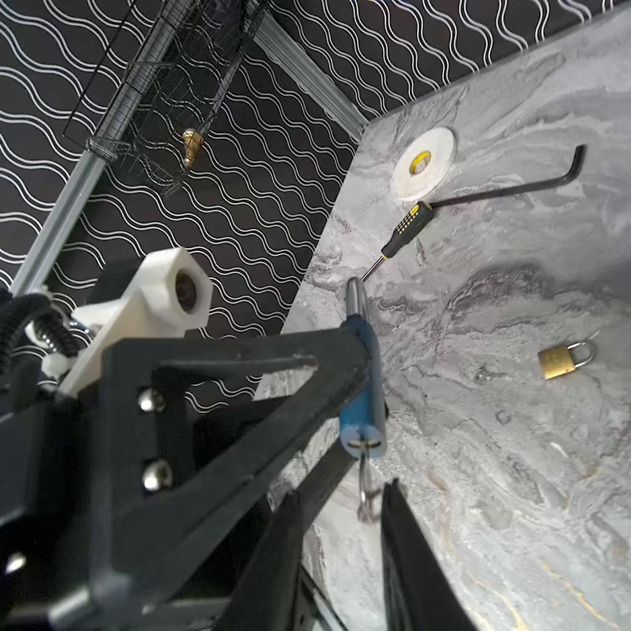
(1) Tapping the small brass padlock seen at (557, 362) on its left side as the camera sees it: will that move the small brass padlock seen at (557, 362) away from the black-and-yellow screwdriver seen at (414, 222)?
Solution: yes
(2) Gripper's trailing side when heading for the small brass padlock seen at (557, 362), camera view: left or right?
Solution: left
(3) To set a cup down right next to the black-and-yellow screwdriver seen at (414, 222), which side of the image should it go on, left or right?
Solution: right
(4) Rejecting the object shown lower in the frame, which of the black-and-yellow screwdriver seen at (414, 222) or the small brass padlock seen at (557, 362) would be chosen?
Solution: the black-and-yellow screwdriver
